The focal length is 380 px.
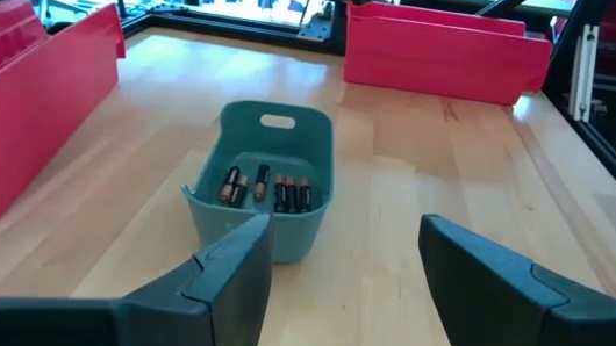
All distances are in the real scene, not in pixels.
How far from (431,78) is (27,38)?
0.55 metres

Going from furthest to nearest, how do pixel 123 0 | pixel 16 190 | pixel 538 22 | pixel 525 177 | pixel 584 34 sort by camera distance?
1. pixel 123 0
2. pixel 538 22
3. pixel 584 34
4. pixel 525 177
5. pixel 16 190

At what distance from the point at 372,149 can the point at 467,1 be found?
0.70 m

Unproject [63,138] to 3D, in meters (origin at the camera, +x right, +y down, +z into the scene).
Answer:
(-0.255, -0.036, 0.384)

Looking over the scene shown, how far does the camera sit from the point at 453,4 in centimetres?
94.0

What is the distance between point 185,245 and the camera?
0.30 metres

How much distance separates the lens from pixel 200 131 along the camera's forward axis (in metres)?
0.44

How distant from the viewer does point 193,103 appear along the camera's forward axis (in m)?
0.49

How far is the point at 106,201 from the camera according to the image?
32.7 cm

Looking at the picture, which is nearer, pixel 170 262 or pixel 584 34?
pixel 170 262

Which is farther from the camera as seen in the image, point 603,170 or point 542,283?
point 603,170

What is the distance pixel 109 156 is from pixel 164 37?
38.8 cm

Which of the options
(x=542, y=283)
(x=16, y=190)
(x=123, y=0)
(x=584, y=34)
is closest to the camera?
(x=542, y=283)

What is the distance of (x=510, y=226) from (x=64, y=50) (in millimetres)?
465

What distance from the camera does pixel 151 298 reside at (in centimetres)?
6.1

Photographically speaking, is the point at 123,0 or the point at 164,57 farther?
the point at 123,0

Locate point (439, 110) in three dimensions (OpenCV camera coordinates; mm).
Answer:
(193, -91, 553)

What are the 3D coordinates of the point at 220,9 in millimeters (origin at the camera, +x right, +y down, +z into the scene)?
(-192, -357, 809)

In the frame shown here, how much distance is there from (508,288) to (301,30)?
0.73 metres

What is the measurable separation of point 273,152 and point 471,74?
0.35 meters

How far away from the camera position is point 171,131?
430 millimetres

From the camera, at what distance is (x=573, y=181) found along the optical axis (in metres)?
0.44

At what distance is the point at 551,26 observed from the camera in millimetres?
880
